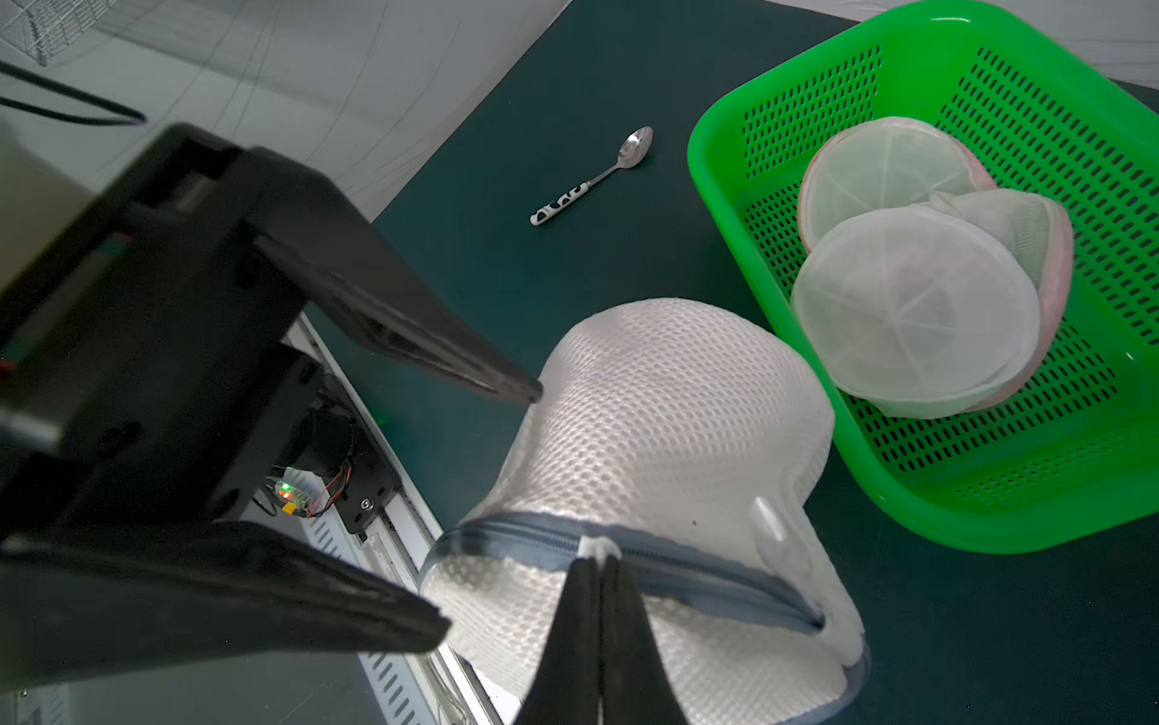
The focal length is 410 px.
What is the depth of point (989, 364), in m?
0.29
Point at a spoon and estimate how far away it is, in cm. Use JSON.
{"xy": [634, 149], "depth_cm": 50.6}
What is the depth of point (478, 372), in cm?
11.9
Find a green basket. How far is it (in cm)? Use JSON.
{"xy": [1016, 476], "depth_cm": 27.7}
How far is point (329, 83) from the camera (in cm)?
52.9
